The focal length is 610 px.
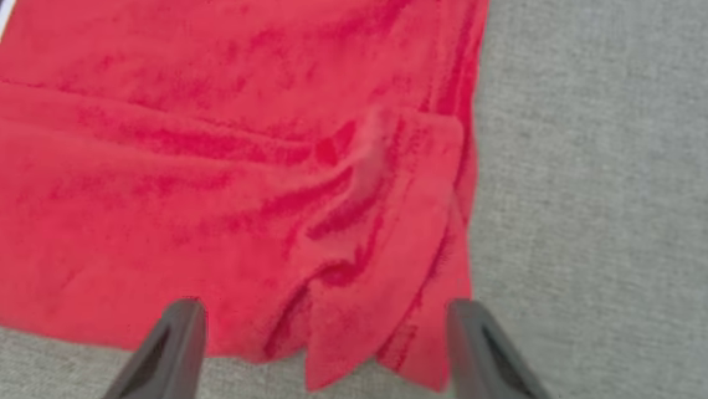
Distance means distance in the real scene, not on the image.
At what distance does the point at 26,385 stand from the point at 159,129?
77 millimetres

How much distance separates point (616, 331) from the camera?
0.557 ft

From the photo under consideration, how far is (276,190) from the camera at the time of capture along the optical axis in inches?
6.23

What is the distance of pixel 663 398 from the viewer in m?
0.165

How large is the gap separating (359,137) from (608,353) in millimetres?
90

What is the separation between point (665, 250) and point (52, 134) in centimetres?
17.5

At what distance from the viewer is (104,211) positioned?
15.8cm

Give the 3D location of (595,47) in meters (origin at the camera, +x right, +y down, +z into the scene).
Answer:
(0.076, -0.047, 0.204)

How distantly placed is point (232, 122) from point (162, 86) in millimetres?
23

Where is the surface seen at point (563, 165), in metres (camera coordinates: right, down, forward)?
(0.061, -0.009, 0.186)

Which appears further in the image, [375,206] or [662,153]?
[662,153]

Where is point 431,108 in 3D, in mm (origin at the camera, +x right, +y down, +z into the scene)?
(22, -25, 179)

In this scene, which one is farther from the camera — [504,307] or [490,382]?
[504,307]

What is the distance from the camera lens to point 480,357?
9.1 cm

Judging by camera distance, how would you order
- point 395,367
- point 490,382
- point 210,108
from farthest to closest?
point 210,108 > point 395,367 > point 490,382

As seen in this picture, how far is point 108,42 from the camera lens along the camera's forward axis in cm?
18.0

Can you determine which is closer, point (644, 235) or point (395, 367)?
point (395, 367)

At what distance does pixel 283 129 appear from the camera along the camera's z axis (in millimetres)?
176

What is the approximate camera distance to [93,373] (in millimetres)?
151

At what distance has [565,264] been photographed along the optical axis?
0.175 m

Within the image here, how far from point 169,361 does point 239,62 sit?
0.113m

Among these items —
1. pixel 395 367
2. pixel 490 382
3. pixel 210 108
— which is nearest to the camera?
pixel 490 382

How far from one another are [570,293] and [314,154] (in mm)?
81
